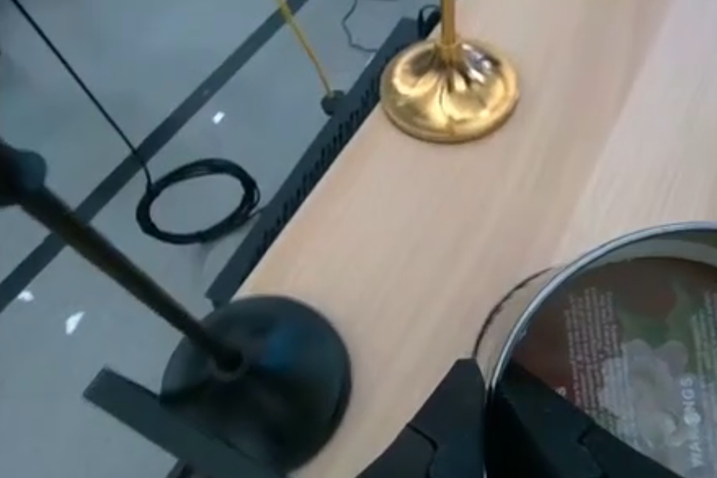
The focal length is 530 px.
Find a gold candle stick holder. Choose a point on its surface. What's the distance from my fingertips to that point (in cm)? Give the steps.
Where the fingertips would meet: pixel (476, 377), depth ≈ 11.0 cm
Gold candle stick holder: pixel (449, 92), depth ≈ 23.1 cm
Ahead = object depth − fingertip depth = 23.1 − 11.0 = 12.1 cm
Right of the fingertips ≈ 0.0 cm
Down from the fingertips ≈ -10.4 cm
Straight-line distance = √(ahead² + right² + down²) = √(12.1² + 0.0² + (-10.4)²) = 16.0 cm
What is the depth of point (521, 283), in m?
0.200
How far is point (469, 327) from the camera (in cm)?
19.3
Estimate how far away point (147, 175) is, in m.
1.532
